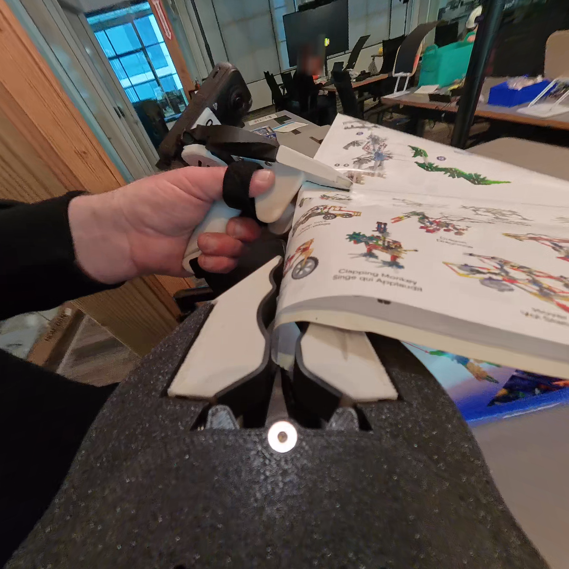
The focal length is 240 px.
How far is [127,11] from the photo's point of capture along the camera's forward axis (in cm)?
437.7

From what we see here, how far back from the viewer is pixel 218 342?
7.8cm

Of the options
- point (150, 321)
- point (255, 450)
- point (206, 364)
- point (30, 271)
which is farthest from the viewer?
point (150, 321)

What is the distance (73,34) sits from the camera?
3.339 metres

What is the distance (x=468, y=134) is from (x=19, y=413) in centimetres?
118.0

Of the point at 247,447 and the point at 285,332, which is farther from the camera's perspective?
the point at 285,332

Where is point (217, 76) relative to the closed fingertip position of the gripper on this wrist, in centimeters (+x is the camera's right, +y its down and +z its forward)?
(-6.5, -18.3, 7.4)

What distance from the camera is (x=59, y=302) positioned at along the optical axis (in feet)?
0.795

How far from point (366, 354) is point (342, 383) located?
1.4cm

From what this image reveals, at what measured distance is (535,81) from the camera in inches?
60.31

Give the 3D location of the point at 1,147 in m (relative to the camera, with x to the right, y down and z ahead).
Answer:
(-0.373, -0.181, 0.315)

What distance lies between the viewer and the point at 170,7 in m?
4.939

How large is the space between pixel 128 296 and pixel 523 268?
0.598 metres

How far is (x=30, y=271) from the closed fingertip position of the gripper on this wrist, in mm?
225

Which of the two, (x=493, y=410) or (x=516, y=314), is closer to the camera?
(x=516, y=314)

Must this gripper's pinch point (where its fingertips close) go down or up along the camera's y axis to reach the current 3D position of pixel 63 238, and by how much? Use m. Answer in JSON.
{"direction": "up", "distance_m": 0.023}

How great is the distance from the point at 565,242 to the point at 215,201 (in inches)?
8.47

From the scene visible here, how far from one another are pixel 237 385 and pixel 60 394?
169 mm

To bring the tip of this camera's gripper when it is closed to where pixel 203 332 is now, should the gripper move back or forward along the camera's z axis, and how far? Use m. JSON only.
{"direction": "back", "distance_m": 0.070}

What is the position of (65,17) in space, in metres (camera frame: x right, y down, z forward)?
(-2.974, -3.617, 3.239)

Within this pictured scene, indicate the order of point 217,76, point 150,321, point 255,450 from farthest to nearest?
point 150,321
point 217,76
point 255,450

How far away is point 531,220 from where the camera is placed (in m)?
0.136

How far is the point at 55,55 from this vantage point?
2785mm

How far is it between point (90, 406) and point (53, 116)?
43.1cm

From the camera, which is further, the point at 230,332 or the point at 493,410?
the point at 493,410

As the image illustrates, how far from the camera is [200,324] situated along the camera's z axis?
86 millimetres

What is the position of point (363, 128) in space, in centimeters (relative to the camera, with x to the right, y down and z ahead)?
(8.2, -16.1, 24.7)
